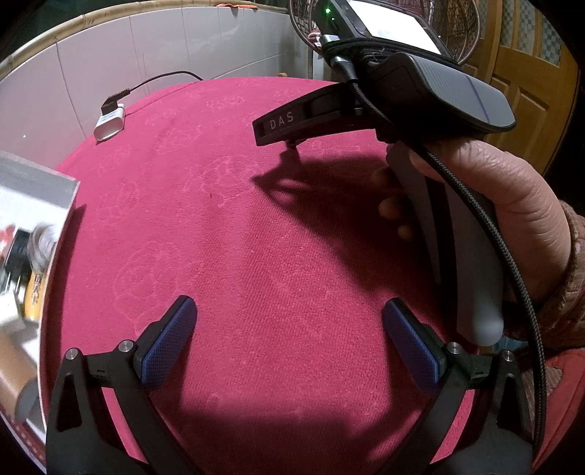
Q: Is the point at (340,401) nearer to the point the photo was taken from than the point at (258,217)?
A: yes
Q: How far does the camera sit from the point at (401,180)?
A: 11.3cm
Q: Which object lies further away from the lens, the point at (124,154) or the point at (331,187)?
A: the point at (124,154)
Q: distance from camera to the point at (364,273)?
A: 12.5cm
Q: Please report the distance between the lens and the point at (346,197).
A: 15.9cm
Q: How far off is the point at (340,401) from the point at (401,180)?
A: 12.0cm
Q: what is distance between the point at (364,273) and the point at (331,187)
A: 7.3cm
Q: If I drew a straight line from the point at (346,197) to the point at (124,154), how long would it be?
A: 26.6cm
